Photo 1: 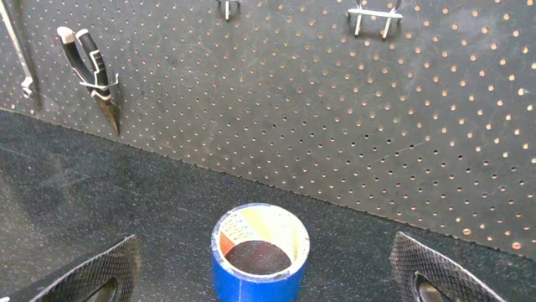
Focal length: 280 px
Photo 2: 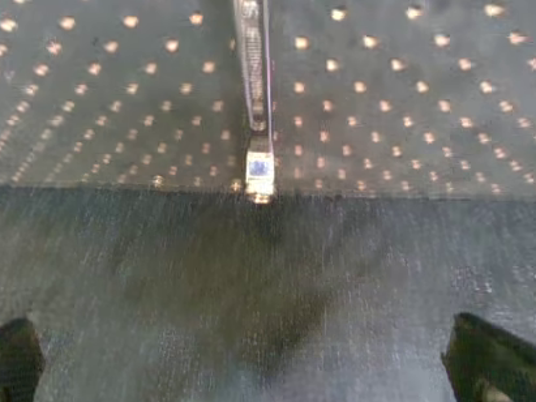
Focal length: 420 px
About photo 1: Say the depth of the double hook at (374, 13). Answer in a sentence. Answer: The range from the camera to the double hook at (374, 13) is 28 cm.
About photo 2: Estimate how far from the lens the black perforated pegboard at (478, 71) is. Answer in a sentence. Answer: The distance between the lens and the black perforated pegboard at (478, 71) is 18 cm.
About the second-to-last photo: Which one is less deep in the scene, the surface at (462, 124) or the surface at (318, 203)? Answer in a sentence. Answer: In the comparison between the surface at (462, 124) and the surface at (318, 203), the closer to the camera is the surface at (462, 124).
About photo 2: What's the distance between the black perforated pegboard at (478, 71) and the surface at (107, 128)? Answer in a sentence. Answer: The 3D distance between the black perforated pegboard at (478, 71) and the surface at (107, 128) comes to 18 cm.
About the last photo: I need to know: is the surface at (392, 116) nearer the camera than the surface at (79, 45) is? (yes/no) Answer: no
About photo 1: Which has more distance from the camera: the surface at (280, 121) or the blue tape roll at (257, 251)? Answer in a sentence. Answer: Comparing the surface at (280, 121) and the blue tape roll at (257, 251), the more distant object is the surface at (280, 121).
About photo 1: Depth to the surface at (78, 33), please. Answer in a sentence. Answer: The camera is separated from the surface at (78, 33) by 35 cm.
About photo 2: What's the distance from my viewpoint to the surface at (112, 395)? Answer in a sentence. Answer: The surface at (112, 395) sits 24 cm from the camera.
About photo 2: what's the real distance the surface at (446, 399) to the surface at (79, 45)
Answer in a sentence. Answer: The real-world distance between the surface at (446, 399) and the surface at (79, 45) is approximately 25 cm.
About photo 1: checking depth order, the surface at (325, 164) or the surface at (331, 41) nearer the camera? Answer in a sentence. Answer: Of the surface at (325, 164) and the surface at (331, 41), the lower depth value goes to the surface at (331, 41).
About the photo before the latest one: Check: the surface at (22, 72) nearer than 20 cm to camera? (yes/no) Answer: no
